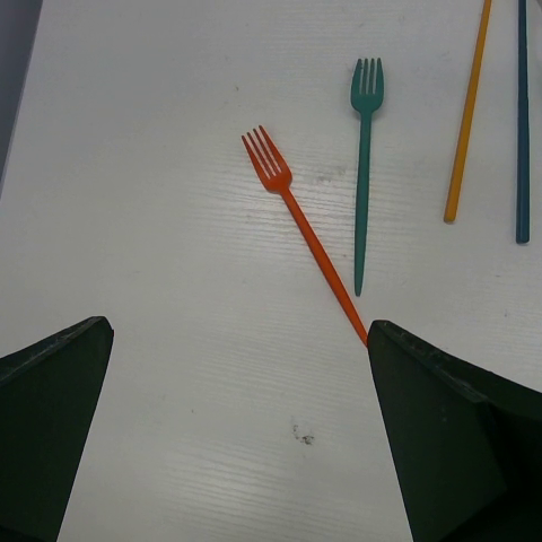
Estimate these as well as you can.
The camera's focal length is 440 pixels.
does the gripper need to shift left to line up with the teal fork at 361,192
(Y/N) N
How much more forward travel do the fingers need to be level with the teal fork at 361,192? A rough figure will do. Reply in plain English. The forward distance from the fingertips along the tool axis to the teal fork at 361,192 is 165mm.
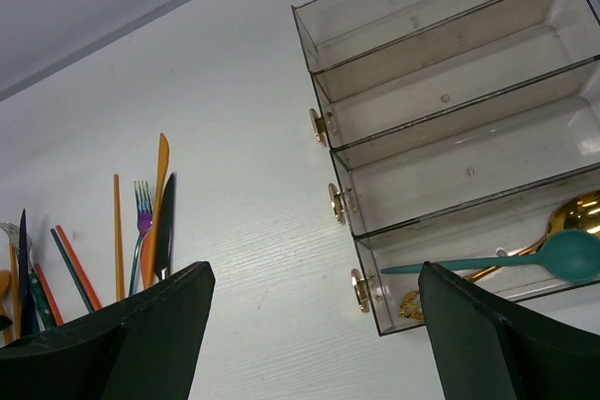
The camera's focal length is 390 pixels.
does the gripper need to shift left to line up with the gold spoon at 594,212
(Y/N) N
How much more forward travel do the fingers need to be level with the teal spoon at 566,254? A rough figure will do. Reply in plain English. The forward distance from the fingertips along the tool axis to the teal spoon at 566,254 is 96mm.
